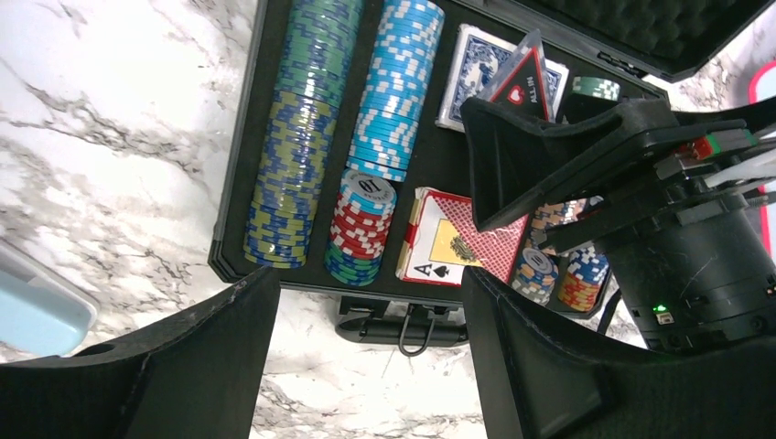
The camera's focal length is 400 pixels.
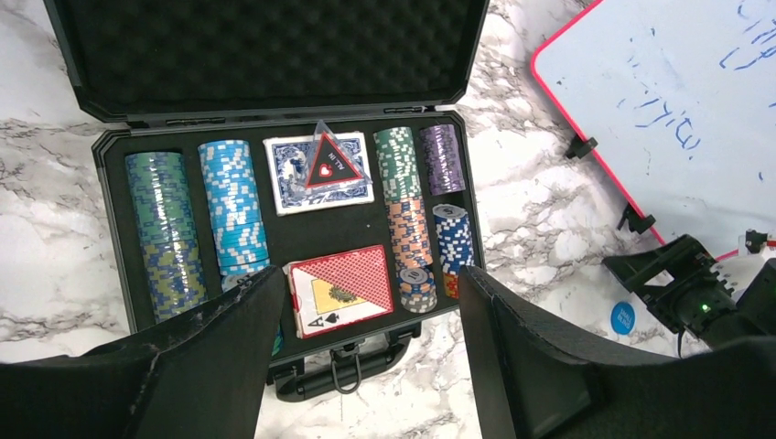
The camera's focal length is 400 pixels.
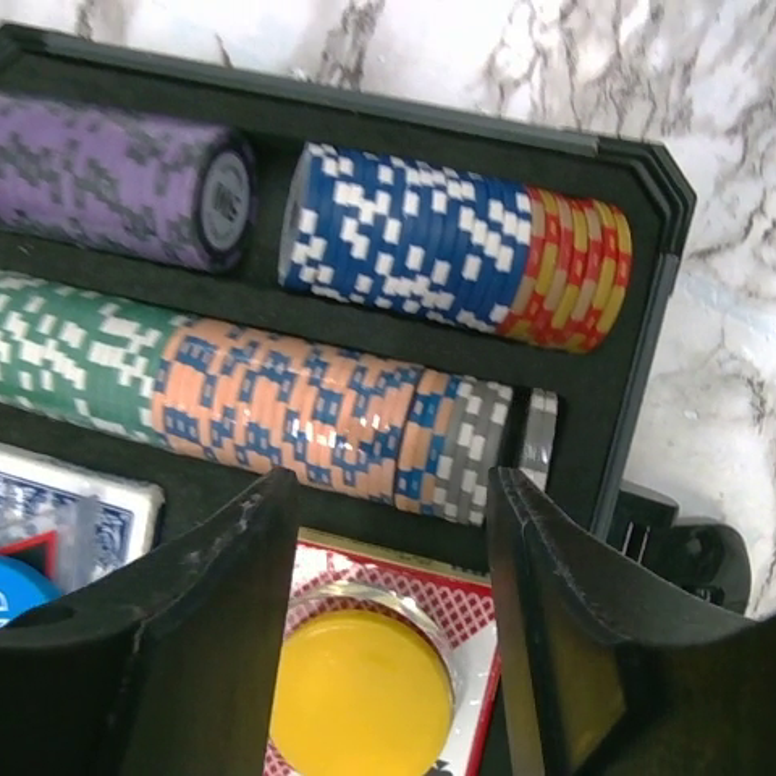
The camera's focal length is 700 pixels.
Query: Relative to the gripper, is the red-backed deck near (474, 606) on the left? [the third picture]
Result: No
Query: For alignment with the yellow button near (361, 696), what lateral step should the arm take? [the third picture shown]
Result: Lining my fingers up with the yellow button near (361, 696) takes a sideways move of 0.4 in left.
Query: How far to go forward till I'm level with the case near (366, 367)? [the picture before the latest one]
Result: Only counting the approach direction, the case near (366, 367) is forward of the fingertip plane by 2.7 in.
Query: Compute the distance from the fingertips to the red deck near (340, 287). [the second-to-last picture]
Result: The red deck near (340, 287) lies roughly 8.4 in from the fingertips.
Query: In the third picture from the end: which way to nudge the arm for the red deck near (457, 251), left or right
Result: Compared with the jaws, the red deck near (457, 251) is off to the right.
